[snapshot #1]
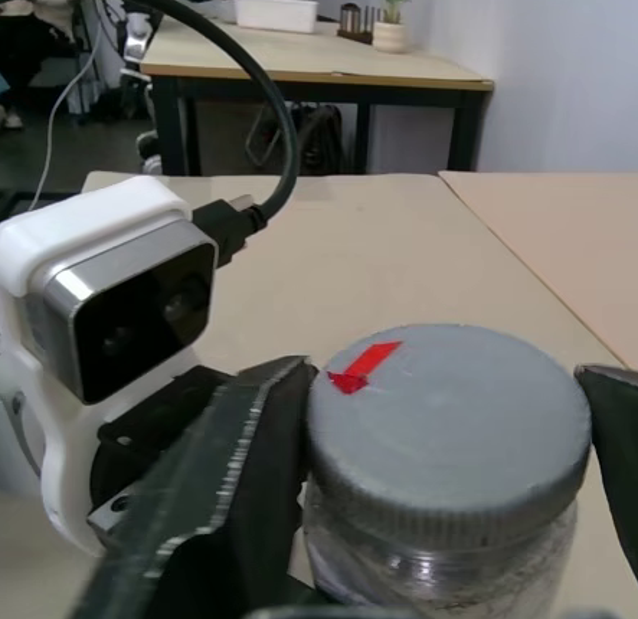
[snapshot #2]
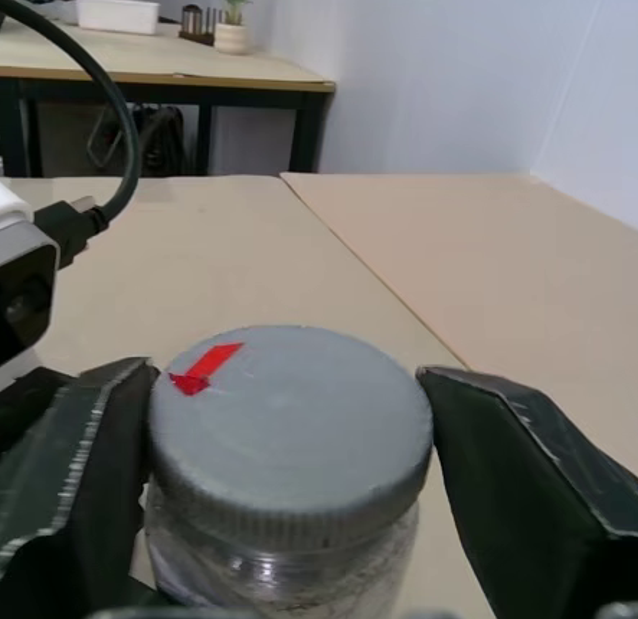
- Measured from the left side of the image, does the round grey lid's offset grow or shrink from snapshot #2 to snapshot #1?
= grow
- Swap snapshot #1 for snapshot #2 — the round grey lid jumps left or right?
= left
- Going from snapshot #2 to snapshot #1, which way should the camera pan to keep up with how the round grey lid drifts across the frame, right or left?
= right
